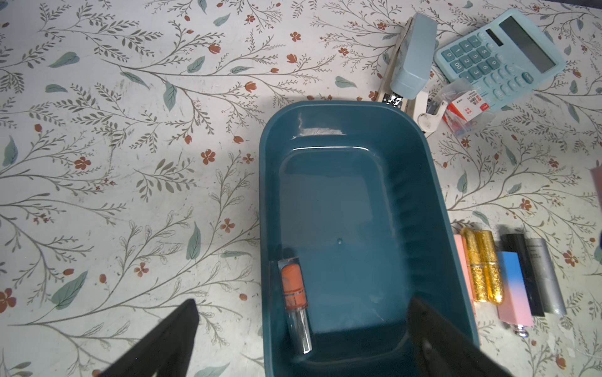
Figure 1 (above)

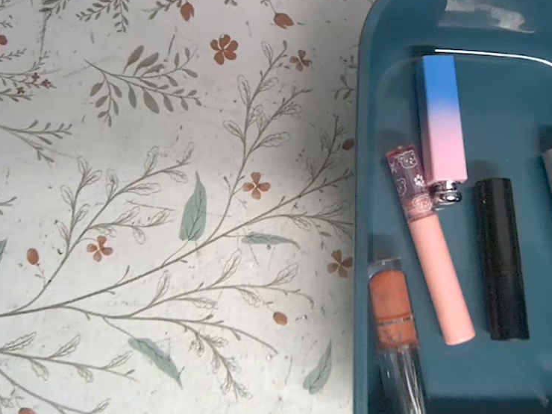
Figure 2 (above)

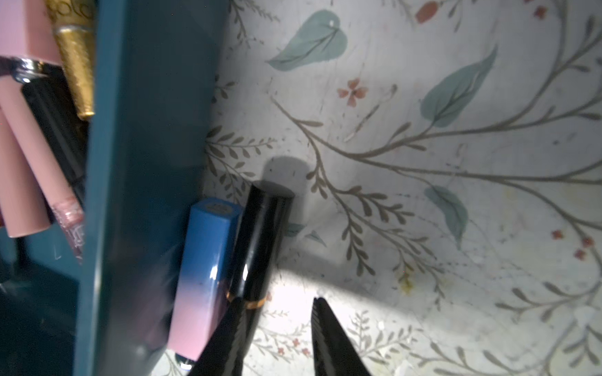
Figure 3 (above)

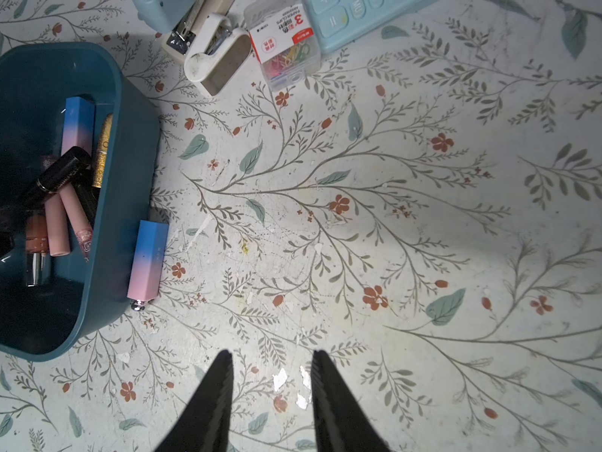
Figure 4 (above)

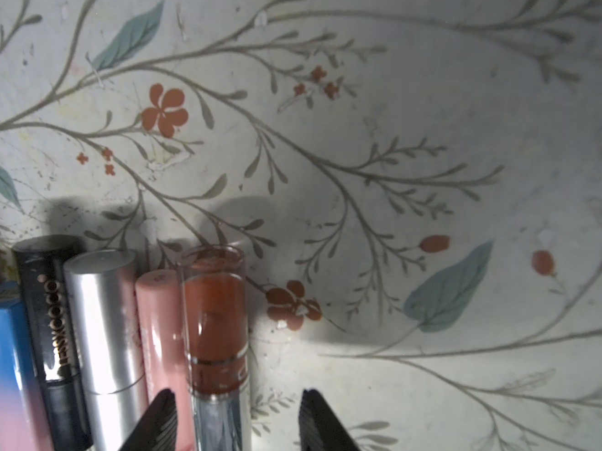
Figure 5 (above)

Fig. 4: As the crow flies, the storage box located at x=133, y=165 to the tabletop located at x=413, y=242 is 24.3 cm.
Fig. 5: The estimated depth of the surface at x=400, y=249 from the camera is 10.8 cm.
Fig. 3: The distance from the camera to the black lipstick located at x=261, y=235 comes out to 9.7 cm.
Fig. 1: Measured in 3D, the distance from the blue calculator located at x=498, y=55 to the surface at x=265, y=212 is 41.7 cm.
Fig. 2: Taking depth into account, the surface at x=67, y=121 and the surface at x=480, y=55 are 24.3 cm apart.
